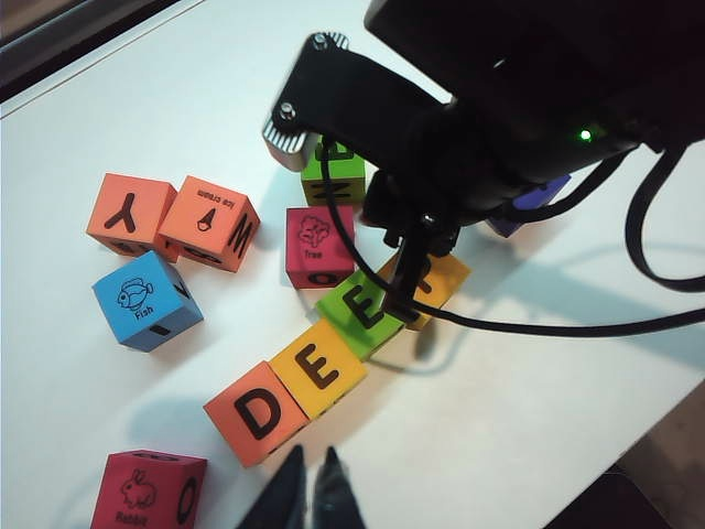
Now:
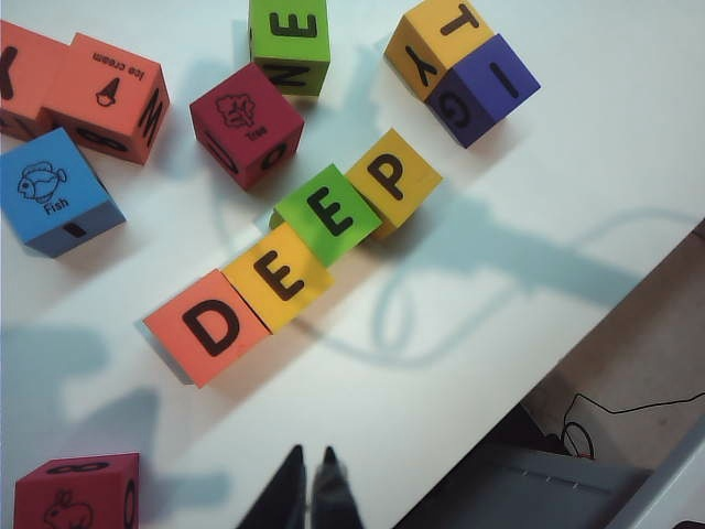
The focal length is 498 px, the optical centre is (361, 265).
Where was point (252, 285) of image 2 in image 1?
[293, 375]
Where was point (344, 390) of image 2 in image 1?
[387, 477]
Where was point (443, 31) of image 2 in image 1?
hidden
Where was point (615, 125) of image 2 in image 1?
[673, 202]
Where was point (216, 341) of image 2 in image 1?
[261, 425]
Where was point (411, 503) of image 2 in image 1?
out of view
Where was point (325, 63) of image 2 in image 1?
[362, 178]
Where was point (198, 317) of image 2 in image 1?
[247, 404]
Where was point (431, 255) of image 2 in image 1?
[474, 342]
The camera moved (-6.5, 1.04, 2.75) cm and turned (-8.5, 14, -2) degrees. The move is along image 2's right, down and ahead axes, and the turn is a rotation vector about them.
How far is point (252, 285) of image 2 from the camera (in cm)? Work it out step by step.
Match in image 1: (293, 375)
Lens distortion: small
Without the rotation = (293, 375) rotated by (8.5, -14, 2) degrees = (162, 299)
Disparity in x = 162 − 252 = -90 px
Pixels from centre = 162 − 361 = -199 px
Depth = (focal length × move right − pixels from centre × move ahead) ÷ disparity = (498 × (-6.5) − (-199) × 2.75) ÷ (-90) = (-3237 − (-547.25)) ÷ (-90) = -2689.75 ÷ (-90) = 29.9 cm
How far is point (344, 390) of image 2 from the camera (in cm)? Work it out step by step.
Match in image 1: (387, 477)
Lens distortion: small
Without the rotation = (387, 477) rotated by (8.5, -14, 2) degrees = (260, 396)
Disparity in x = 260 − 344 = -84 px
Pixels from centre = 260 − 361 = -101 px
Depth = (focal length × move right − pixels from centre × move ahead) ÷ disparity = (498 × (-6.5) − (-101) × 2.75) ÷ (-84) = (-3237 − (-277.75)) ÷ (-84) = -2959.25 ÷ (-84) = 35.2 cm
